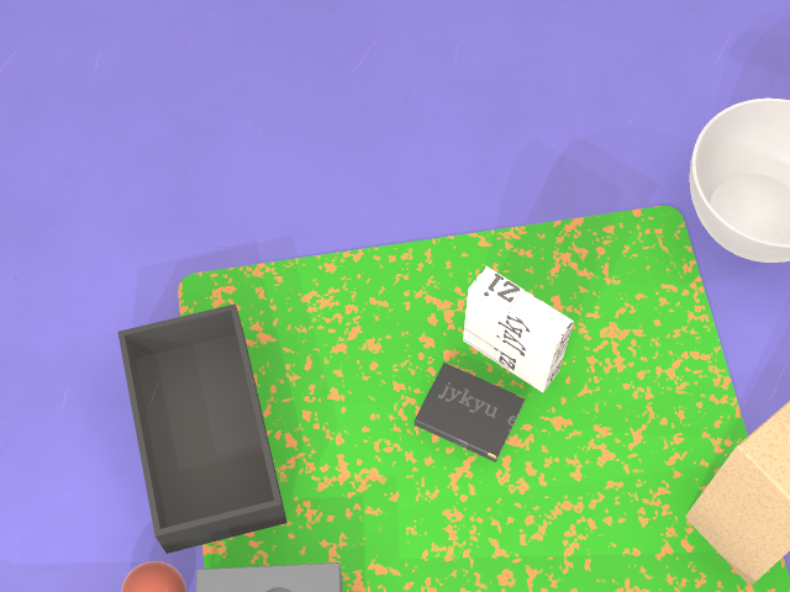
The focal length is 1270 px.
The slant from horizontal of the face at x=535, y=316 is 0 deg.
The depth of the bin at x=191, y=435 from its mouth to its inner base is 1.3 in.
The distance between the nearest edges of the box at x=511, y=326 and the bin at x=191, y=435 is 4.8 in.
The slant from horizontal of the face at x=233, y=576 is 0 deg.
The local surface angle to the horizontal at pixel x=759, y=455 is 1 deg.
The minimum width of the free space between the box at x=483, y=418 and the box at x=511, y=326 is 0.5 in.
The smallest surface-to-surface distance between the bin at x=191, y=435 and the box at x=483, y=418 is 3.2 in.
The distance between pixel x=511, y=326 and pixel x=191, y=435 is 7.5 in.
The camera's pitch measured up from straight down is 26 deg.
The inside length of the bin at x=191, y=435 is 4.5 in.
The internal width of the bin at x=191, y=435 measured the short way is 2.4 in.
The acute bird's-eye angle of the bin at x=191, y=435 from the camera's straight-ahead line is 14 deg.
